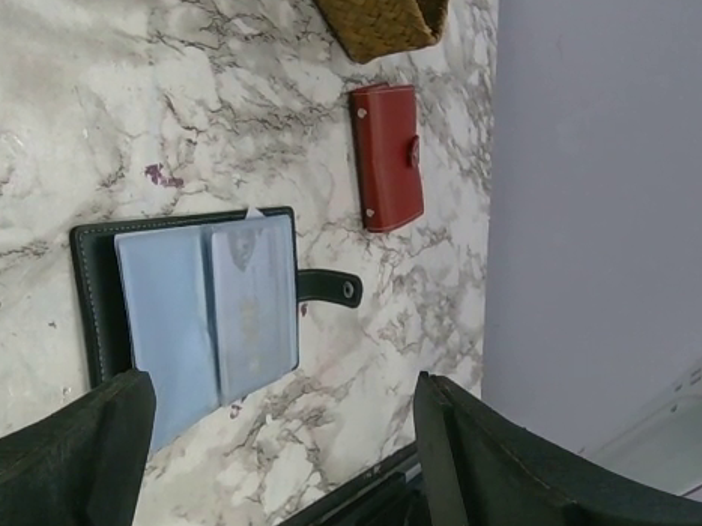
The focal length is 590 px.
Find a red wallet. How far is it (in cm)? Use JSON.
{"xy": [382, 108], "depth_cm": 42.8}
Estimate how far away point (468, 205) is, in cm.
68.8
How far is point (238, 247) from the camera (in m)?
0.310
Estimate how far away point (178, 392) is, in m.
0.278
